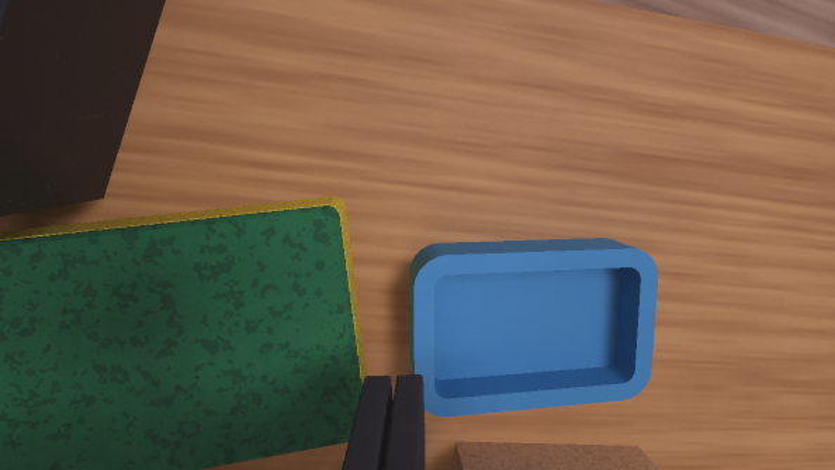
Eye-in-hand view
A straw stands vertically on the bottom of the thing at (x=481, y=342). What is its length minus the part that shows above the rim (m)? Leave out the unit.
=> 0.013
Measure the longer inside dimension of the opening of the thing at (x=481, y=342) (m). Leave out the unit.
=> 0.074
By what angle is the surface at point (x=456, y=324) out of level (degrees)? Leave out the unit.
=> 0
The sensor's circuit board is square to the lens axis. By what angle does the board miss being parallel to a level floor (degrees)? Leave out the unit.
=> 12
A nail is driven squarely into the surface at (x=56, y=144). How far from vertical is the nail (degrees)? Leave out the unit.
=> 90
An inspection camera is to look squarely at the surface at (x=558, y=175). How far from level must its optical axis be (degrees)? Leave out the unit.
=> 90
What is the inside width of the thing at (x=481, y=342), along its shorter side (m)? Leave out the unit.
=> 0.043
